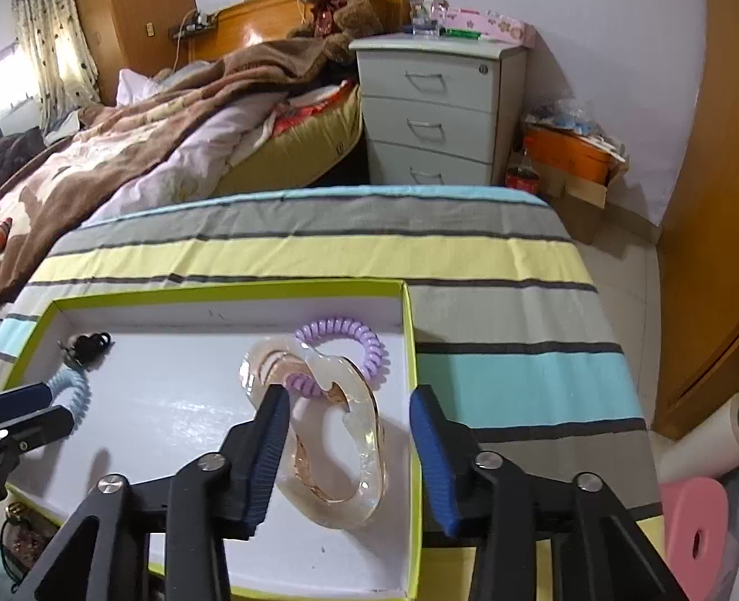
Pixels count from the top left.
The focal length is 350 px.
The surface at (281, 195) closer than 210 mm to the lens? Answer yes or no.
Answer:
no
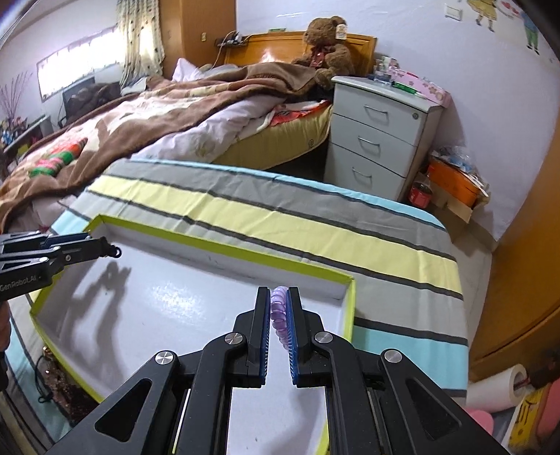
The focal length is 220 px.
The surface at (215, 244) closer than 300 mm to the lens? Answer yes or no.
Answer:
yes
